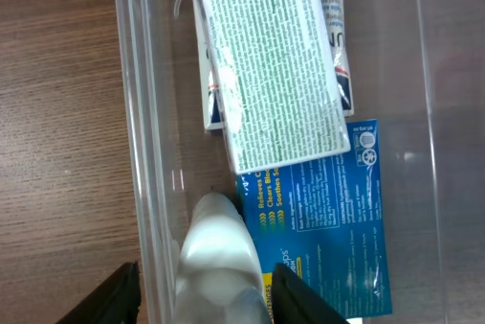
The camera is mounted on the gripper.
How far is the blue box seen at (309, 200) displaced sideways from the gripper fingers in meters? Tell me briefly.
My estimate is 0.056 m to the right.
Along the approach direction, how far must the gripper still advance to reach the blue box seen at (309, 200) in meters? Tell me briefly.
About 0.073 m, forward only.
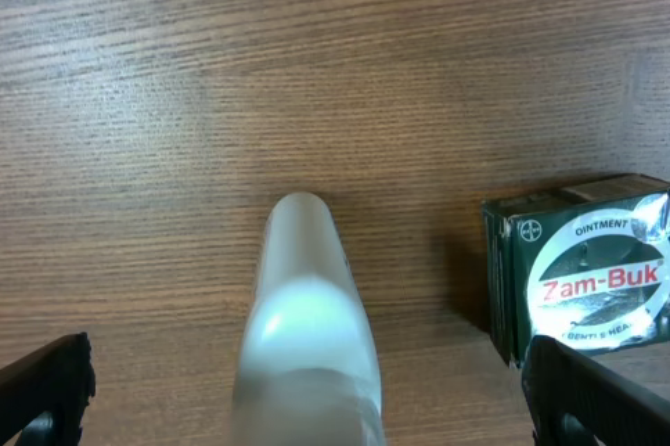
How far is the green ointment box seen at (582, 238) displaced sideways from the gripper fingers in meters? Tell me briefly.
My estimate is 0.098 m to the right.
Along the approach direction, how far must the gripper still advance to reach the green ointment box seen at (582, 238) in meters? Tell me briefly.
About 0.067 m, forward only.
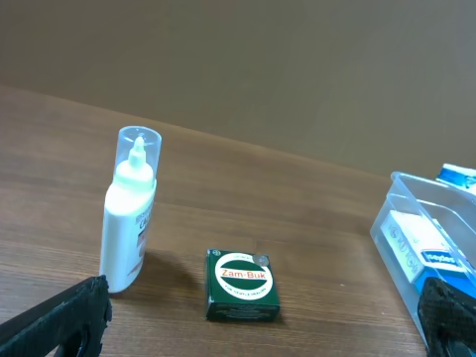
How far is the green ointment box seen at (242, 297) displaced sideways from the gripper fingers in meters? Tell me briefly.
My estimate is 0.021 m to the left.
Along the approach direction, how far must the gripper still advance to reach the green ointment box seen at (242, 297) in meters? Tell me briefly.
About 0.136 m, forward only.
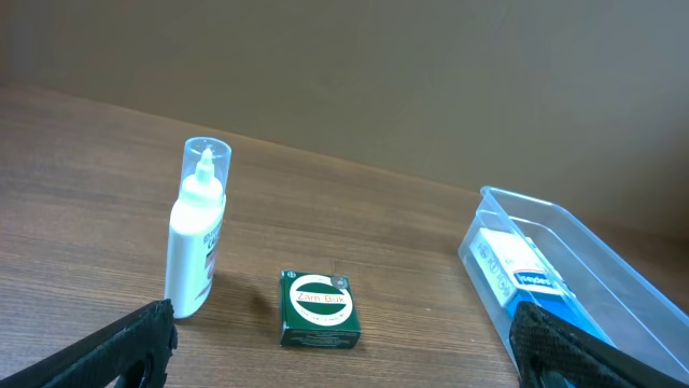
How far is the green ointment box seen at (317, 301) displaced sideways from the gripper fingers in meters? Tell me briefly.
My estimate is 0.024 m to the left.
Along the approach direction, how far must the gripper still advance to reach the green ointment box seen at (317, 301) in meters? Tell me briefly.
About 0.154 m, forward only.
